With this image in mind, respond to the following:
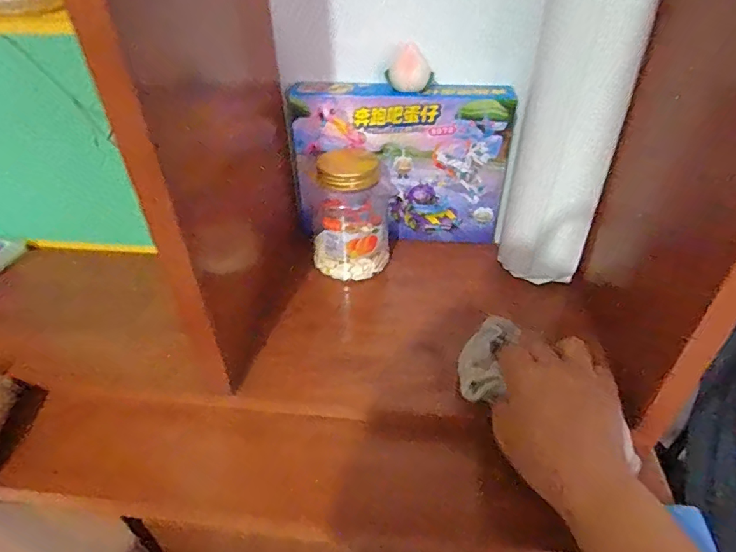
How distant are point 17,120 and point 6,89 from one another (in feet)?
0.116

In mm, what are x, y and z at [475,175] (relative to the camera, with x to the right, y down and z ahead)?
(118, -110, 507)

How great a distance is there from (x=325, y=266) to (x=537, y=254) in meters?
0.223

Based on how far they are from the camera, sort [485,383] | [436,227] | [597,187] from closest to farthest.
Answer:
1. [485,383]
2. [597,187]
3. [436,227]

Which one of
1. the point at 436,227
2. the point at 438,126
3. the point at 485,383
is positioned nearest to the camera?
the point at 485,383

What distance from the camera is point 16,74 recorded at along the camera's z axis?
454 mm

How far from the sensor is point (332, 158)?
0.503m

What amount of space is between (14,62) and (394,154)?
381 mm

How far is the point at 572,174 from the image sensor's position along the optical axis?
0.420 m

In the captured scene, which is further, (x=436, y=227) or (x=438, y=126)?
(x=436, y=227)

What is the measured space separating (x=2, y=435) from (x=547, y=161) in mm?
510

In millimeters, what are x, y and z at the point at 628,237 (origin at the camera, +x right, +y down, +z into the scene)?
(267, -39, 474)

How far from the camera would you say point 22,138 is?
50.0 centimetres

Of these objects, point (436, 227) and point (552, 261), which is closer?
point (552, 261)

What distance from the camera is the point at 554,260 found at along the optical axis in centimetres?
47.9

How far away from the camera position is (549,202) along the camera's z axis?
43.8 centimetres

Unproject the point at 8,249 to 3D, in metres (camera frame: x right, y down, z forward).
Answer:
(-0.419, -0.031, 0.538)

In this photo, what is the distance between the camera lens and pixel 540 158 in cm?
42.3

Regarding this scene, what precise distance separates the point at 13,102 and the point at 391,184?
0.399m

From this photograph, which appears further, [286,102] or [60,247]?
[60,247]

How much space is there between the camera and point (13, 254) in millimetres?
541

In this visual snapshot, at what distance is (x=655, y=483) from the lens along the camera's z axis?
34.2 cm

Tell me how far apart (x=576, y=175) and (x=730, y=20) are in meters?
0.176
